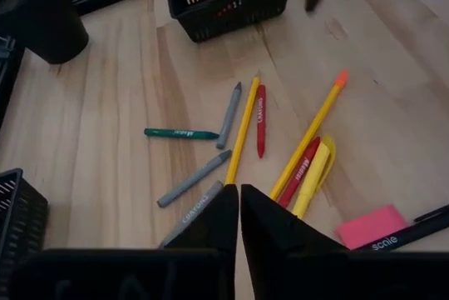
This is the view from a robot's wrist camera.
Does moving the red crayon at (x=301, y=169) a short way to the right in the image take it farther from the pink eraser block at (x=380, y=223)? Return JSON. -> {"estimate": "no"}
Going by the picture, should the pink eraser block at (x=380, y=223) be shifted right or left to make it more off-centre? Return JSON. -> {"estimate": "right"}
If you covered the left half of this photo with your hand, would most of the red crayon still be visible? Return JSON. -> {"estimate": "yes"}
